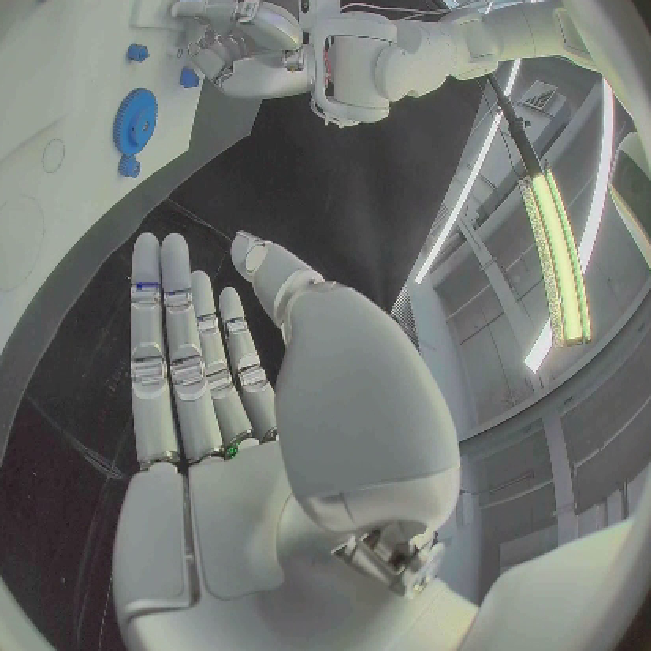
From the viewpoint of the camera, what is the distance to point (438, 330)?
219.1cm

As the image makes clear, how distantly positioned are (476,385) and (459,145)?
80.05 inches

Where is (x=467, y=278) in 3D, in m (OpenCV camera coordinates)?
(1.812, -0.454, 2.369)

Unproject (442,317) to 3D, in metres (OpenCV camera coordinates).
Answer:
(1.428, -0.065, 2.408)

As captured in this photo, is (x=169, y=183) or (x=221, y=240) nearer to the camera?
(x=169, y=183)

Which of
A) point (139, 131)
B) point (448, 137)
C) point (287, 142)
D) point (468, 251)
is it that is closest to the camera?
point (139, 131)

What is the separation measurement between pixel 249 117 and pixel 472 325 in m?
2.814

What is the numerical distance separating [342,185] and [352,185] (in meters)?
0.051

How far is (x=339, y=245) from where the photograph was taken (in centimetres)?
110.9

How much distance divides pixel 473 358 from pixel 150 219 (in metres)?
3.076

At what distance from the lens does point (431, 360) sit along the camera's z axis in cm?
180.4

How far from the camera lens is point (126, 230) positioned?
200mm

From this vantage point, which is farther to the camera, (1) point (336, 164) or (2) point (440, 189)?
(2) point (440, 189)

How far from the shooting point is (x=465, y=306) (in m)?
2.392

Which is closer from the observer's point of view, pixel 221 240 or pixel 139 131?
pixel 139 131

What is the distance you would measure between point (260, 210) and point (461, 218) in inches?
104.19

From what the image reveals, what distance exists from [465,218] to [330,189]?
234.8cm

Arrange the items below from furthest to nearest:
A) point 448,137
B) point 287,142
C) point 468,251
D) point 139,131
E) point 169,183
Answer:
1. point 468,251
2. point 448,137
3. point 287,142
4. point 169,183
5. point 139,131

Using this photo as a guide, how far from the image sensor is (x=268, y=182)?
0.848 meters

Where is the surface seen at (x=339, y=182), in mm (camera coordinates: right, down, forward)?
(81, -558, 947)

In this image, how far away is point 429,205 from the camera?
3.760ft

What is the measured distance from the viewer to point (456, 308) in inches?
96.33

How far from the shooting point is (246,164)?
778 millimetres
